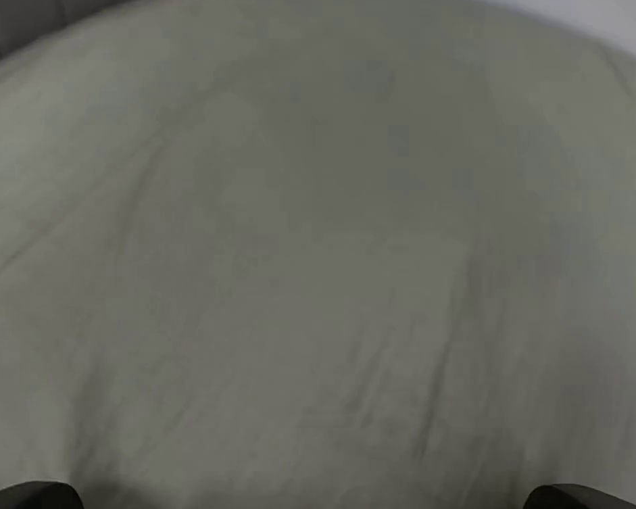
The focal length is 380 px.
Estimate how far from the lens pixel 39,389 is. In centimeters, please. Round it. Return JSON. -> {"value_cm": 7}
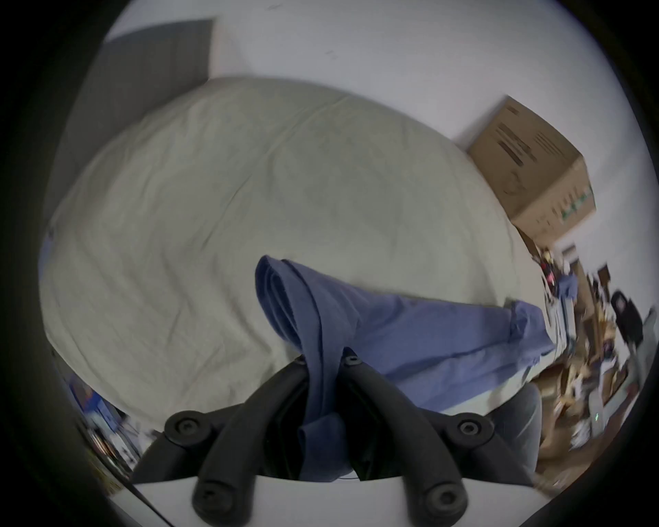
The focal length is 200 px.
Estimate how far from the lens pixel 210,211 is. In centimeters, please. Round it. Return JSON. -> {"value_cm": 24}
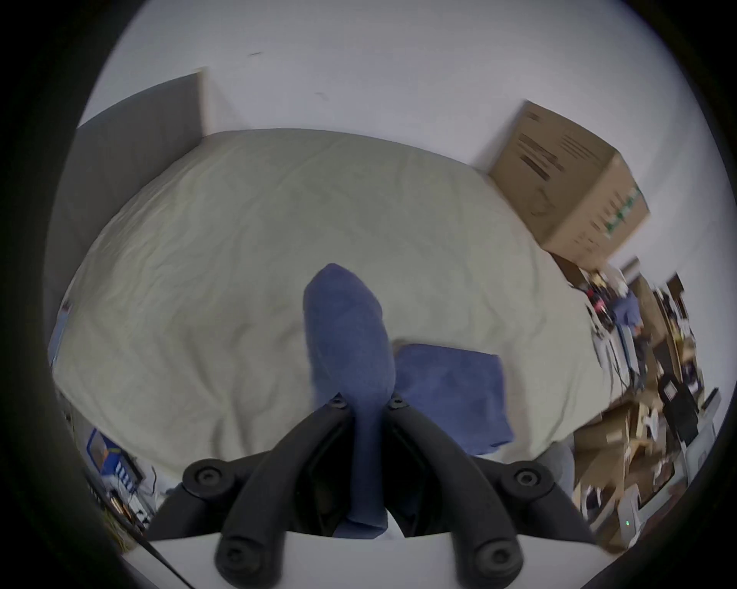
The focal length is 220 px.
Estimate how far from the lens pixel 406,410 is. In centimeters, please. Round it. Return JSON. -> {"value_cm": 8}
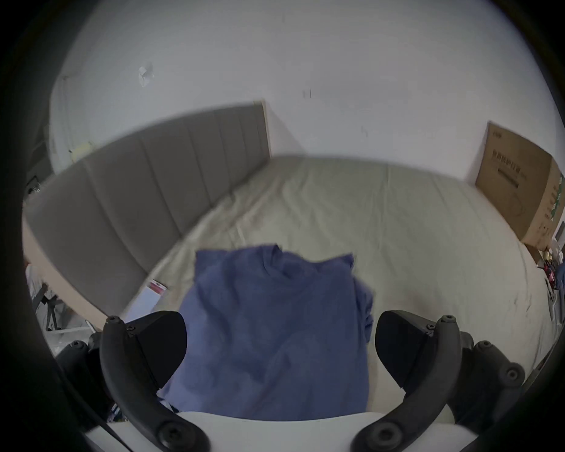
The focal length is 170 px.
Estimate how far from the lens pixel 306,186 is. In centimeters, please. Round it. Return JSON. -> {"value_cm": 64}
